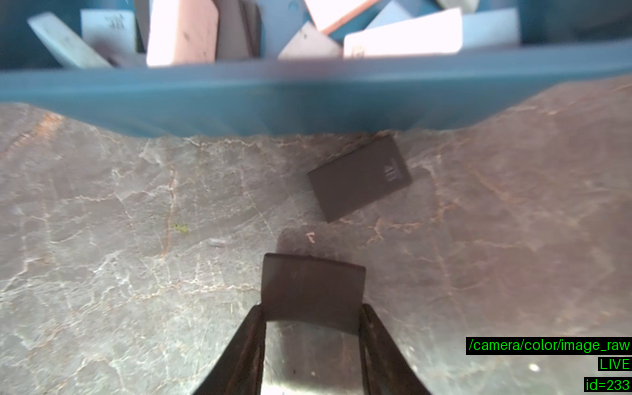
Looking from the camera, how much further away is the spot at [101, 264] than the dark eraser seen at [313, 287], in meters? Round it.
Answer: 0.02 metres
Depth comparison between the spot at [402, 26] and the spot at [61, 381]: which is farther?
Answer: the spot at [61, 381]
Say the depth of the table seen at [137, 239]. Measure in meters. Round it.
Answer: 0.12 metres
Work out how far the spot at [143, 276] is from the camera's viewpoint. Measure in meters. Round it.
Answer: 0.11 metres
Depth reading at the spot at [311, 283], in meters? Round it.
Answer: 0.09 metres
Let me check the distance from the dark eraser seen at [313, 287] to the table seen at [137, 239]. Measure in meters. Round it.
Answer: 0.10 metres
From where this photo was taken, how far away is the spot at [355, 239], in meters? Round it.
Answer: 0.11 metres
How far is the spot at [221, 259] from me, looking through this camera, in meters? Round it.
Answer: 0.11 metres
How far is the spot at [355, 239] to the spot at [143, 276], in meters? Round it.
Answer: 0.11 metres
